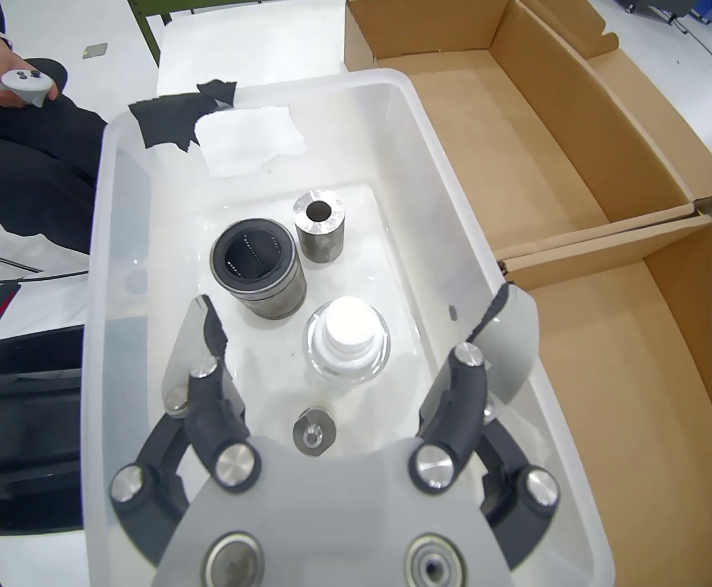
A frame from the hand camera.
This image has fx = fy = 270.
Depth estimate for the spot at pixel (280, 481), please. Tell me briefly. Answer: Close to 2.1 in.
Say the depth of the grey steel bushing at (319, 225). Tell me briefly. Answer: Looks like 7.4 in.
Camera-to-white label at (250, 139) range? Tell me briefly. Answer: 7.6 in from the camera.
